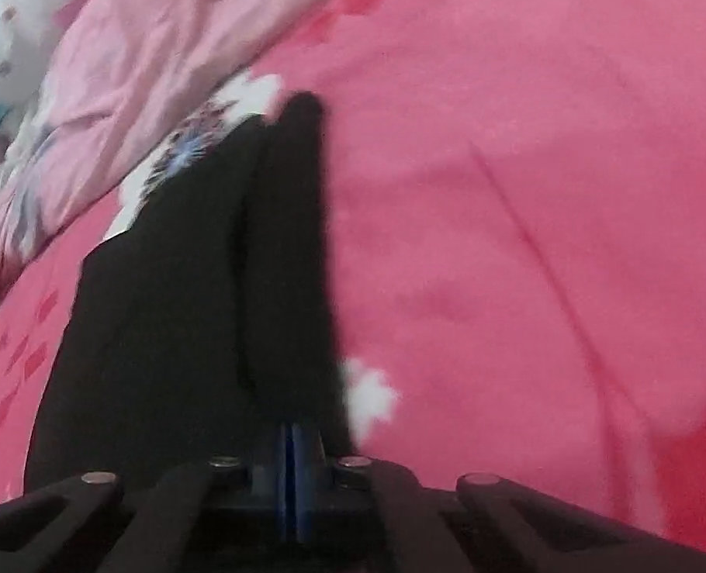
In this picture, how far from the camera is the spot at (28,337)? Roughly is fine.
around 558 millimeters
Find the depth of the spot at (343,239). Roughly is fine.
around 237 millimeters
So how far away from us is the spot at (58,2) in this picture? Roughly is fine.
around 749 millimeters
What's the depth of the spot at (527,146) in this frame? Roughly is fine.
around 194 millimeters
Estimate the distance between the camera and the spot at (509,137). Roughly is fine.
around 204 millimeters
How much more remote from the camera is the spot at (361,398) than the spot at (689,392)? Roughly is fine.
around 65 millimeters
